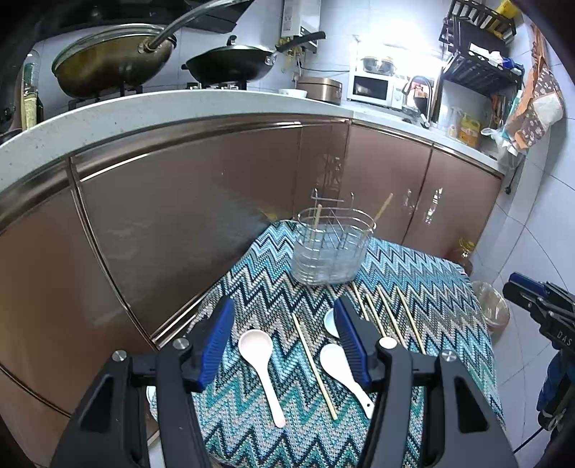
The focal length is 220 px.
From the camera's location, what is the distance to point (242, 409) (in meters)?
0.223

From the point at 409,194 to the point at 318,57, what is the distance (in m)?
1.260

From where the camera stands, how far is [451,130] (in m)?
1.042

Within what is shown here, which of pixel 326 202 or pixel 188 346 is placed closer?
pixel 188 346

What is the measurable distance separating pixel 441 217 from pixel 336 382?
3.597ft

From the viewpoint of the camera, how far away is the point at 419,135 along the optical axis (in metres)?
0.840

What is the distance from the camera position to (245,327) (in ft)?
1.100

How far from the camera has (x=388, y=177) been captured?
1039 millimetres

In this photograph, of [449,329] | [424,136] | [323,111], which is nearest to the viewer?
[449,329]

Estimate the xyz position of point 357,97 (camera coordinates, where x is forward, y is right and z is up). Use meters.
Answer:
(1.306, 0.542, 1.072)

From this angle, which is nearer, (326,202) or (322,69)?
(326,202)

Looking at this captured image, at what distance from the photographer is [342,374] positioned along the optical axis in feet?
0.886

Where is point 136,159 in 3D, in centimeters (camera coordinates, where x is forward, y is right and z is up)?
(21.4, -18.3, 10.2)

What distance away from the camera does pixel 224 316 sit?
101 mm

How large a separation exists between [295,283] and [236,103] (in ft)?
1.155

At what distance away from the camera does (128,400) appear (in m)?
0.046

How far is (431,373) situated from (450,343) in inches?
15.07
